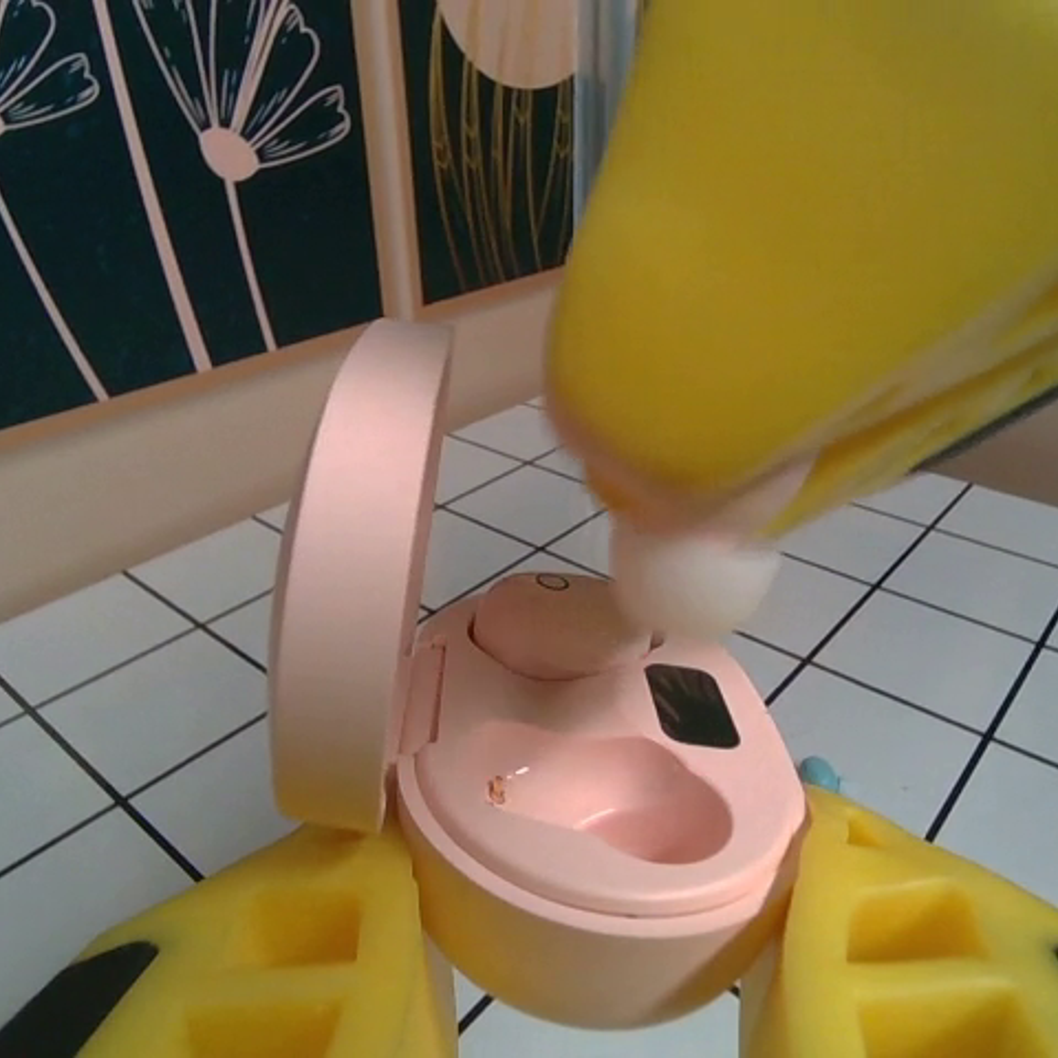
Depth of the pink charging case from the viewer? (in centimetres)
8.5 cm
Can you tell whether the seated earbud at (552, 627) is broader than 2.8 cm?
nope
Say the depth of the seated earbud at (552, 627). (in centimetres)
9.7 cm
